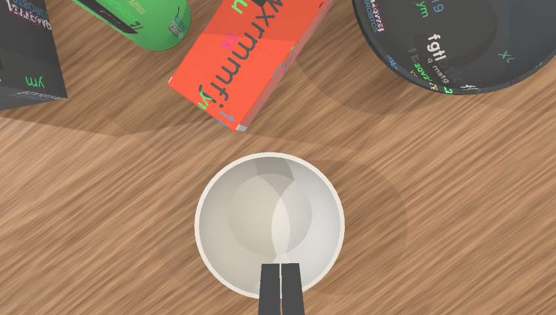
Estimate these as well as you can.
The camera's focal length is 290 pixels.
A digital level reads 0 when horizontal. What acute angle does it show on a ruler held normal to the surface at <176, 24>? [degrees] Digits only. 0
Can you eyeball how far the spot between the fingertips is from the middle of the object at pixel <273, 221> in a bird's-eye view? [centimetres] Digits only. 1.1
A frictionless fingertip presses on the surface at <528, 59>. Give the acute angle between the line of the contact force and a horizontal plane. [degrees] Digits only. 26
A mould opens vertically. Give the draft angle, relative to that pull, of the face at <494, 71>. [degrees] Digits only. 44
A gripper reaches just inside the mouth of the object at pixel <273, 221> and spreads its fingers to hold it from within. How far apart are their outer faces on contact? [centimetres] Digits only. 10.1
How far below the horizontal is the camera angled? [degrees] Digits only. 86
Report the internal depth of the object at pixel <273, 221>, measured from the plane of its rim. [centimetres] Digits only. 3.2
